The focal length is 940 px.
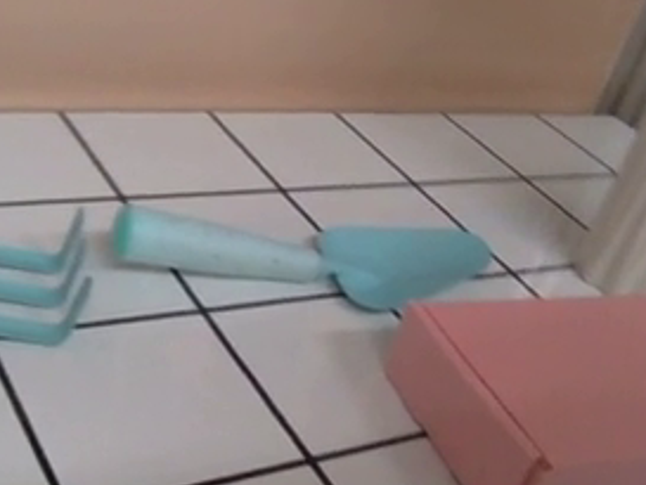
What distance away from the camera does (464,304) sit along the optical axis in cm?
41.4

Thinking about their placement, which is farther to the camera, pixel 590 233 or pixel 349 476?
pixel 590 233

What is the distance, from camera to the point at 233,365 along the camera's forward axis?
0.40 meters

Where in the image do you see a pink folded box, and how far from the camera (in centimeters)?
[597, 401], 37.2 centimeters

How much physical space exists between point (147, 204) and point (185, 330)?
108 millimetres

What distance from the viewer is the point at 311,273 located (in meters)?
0.47

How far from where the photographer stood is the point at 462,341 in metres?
0.39

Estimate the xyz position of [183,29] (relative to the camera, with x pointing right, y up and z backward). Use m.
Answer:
(-0.089, 0.134, -0.617)

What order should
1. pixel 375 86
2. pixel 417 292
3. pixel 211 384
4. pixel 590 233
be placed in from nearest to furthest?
pixel 211 384, pixel 417 292, pixel 590 233, pixel 375 86

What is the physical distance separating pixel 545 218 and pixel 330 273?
0.20m

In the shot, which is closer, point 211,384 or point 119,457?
point 119,457

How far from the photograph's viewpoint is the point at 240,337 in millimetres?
420

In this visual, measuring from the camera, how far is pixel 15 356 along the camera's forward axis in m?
0.37

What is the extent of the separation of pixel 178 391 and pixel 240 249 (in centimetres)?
9.0

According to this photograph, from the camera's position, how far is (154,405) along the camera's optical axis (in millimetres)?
366

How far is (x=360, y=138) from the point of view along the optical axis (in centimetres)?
65.1

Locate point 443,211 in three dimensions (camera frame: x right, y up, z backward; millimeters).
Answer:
(74, 18, -588)

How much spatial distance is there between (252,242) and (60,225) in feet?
0.31
